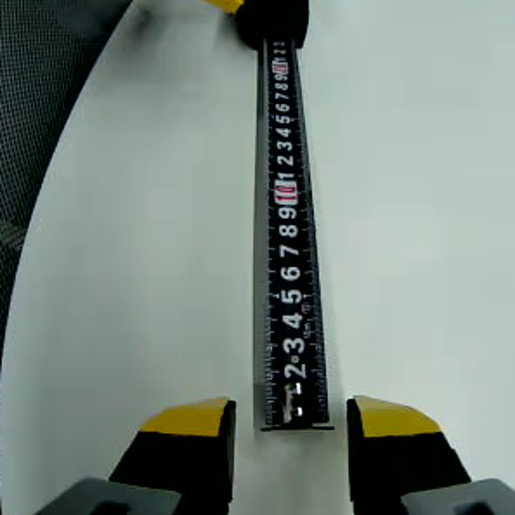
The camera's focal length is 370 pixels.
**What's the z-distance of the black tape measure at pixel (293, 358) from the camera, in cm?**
About 13.0 cm.

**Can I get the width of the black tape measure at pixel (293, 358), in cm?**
About 2.3 cm.

